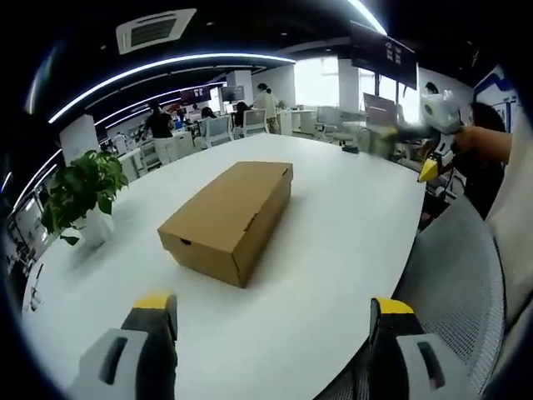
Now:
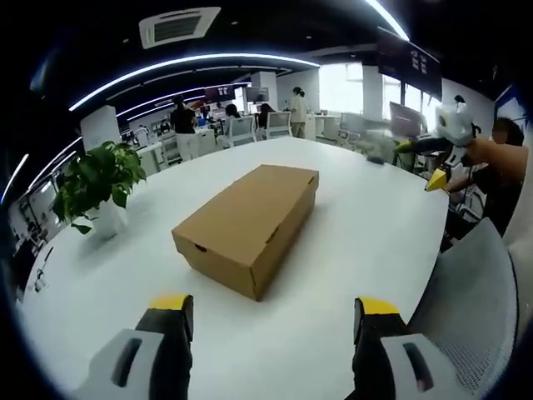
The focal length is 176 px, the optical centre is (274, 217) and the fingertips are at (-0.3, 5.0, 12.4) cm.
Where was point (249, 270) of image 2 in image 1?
[231, 256]
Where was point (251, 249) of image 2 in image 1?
[231, 237]
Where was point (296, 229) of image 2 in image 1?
[273, 220]
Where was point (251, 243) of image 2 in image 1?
[231, 232]
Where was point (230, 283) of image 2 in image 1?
[215, 274]
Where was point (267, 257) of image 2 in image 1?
[248, 244]
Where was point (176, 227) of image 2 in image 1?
[162, 226]
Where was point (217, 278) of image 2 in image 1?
[203, 271]
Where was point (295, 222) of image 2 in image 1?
[271, 213]
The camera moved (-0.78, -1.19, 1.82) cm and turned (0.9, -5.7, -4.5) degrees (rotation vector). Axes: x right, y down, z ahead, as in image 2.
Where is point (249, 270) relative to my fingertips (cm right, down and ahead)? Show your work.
Same point in image 1: (231, 256)
Lens distortion: small
With the camera's turn undone = (231, 256) rotated by (-0.9, 5.7, 4.5) degrees = (246, 255)
Shift in y = 255 - 270 = -15 px
Pixels from centre = 255 - 217 = 38 px
Depth = (focal length * move down - pixels from centre * move ahead) / shift = (176 * (-1.19) - 38 * 1.82) / (-15) = (-209.44 - 69.16) / (-15) = -278.6 / (-15) = 18.6 cm
Right of the camera ≈ -2.8 cm
Down from the camera ≈ 5.8 cm
From the fingertips = (right, down, depth) - fingertips = (-2.8, 5.8, 18.6) - (-0.3, 5.0, 12.4) = (-2.5, 0.8, 6.2) cm
If I closed now, would that point be between the fingertips? no
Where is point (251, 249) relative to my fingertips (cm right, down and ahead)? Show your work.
Same point in image 1: (231, 237)
Lens distortion: small
With the camera's turn undone = (231, 237) rotated by (-0.9, 5.7, 4.5) degrees = (248, 237)
Shift in y = 237 - 249 = -12 px
Pixels from centre = 237 - 217 = 20 px
Depth = (focal length * move down - pixels from centre * move ahead) / shift = (176 * (-1.19) - 20 * 1.82) / (-12) = (-209.44 - 36.4) / (-12) = -245.84 / (-12) = 20.5 cm
Right of the camera = (x - centre x) * depth / focal length = (251 - 274) * 20.5 / 176 = -2.7 cm
Down from the camera = (y - centre y) * depth / focal length = (249 - 217) * 20.5 / 176 = 3.7 cm
From the fingertips = (right, down, depth) - fingertips = (-2.7, 3.7, 20.5) - (-0.3, 5.0, 12.4) = (-2.4, -1.3, 8.1) cm
If I closed now, would that point be between the fingertips? no
